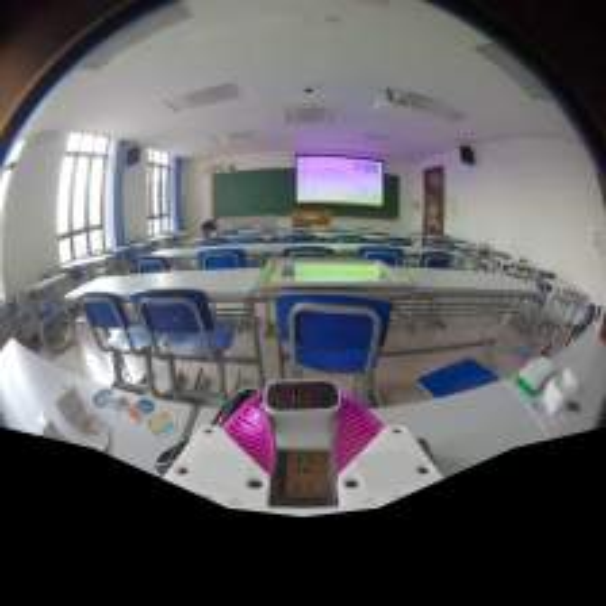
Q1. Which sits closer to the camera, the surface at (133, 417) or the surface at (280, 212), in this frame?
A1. In this photo, of the surface at (133, 417) and the surface at (280, 212), the one closer to the camera is the surface at (133, 417).

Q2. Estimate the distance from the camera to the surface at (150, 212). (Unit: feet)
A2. The camera depth at the surface at (150, 212) is 15.5 ft.

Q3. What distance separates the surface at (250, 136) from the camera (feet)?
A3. The camera sees the surface at (250, 136) at a depth of 14.3 ft.

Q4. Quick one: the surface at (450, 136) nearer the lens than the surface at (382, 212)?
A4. yes

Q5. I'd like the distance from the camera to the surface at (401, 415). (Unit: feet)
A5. From where the picture was taken, the surface at (401, 415) is about 1.0 ft away.

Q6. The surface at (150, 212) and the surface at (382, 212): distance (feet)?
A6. The real-world distance between the surface at (150, 212) and the surface at (382, 212) is approximately 21.5 ft.

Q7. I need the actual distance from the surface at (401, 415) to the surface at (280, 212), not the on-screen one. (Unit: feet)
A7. From the surface at (401, 415) to the surface at (280, 212) it is 21.9 ft.

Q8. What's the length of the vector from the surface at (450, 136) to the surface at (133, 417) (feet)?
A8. Going straight from the surface at (450, 136) to the surface at (133, 417) covers 18.9 ft.

